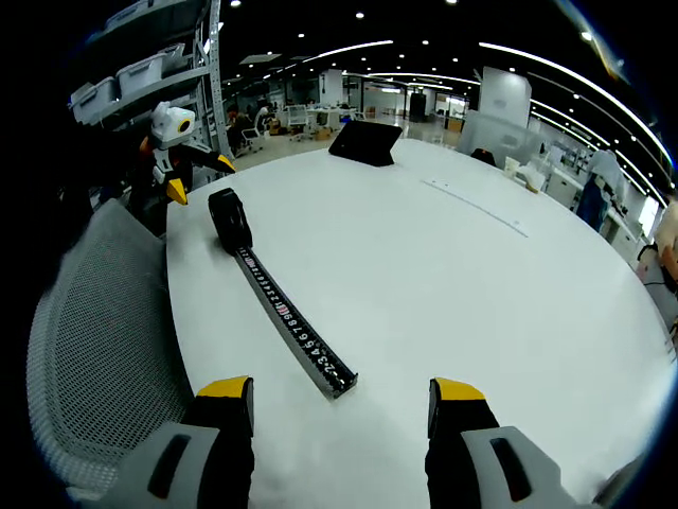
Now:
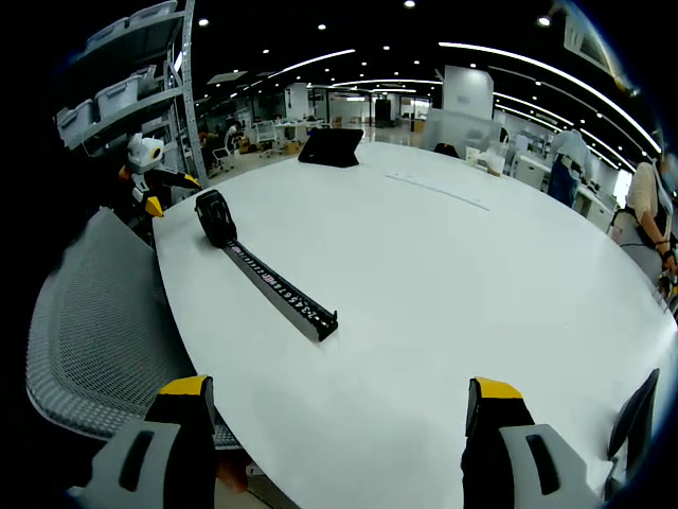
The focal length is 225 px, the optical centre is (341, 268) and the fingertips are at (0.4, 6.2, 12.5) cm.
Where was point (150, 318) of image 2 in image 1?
[150, 337]
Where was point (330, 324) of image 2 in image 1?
[349, 383]
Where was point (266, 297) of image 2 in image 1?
[278, 331]
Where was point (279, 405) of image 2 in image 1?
[284, 458]
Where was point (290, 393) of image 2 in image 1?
[297, 448]
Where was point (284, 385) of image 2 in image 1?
[291, 438]
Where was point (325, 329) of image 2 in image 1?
[342, 387]
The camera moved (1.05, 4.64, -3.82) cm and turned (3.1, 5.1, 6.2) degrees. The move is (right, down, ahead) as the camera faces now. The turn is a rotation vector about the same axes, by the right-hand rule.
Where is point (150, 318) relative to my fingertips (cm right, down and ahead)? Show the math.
Match in image 1: (150, 337)
Lens distortion: too large to triangulate
Estimated depth ≈ 20.3 cm
Right of the camera ≈ -24.1 cm
Down from the camera ≈ 6.3 cm
From the fingertips = (right, down, depth) − fingertips = (-24.1, 6.3, 20.3) − (0.4, 6.2, 12.5) = (-24.5, 0.1, 7.8) cm
Between the fingers? no
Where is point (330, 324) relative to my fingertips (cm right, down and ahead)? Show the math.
Match in image 1: (349, 383)
Lens distortion: too large to triangulate
Estimated depth ≈ 20.4 cm
Right of the camera = (x − centre x) × depth / focal length = (330 − 341) × 20.4 / 225 = -1.0 cm
Down from the camera = (y − centre y) × depth / focal length = (324 − 268) × 20.4 / 225 = 5.1 cm
From the fingertips = (right, down, depth) − fingertips = (-1.0, 5.1, 20.4) − (0.4, 6.2, 12.5) = (-1.4, -1.1, 7.9) cm
Between the fingers? no
